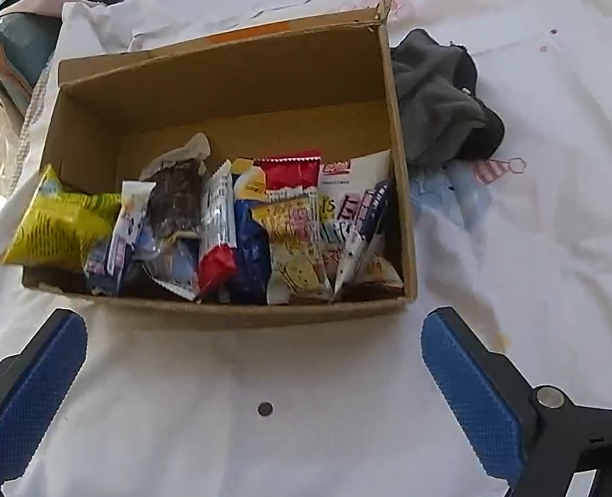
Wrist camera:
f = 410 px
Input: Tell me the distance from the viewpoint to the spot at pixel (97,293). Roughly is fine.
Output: Approx. 27 cm.
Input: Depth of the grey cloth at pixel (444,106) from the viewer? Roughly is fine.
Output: Approx. 32 cm.
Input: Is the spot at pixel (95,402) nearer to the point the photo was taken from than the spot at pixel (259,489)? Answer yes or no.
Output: No.
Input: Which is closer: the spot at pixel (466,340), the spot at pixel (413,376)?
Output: The spot at pixel (466,340).
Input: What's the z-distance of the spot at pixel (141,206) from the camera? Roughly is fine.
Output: Approx. 28 cm.
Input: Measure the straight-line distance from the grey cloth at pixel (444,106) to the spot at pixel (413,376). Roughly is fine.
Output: Approx. 22 cm.
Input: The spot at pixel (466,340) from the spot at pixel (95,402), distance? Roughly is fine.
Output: Approx. 30 cm.
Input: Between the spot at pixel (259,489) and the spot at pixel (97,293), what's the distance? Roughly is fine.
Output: Approx. 18 cm.
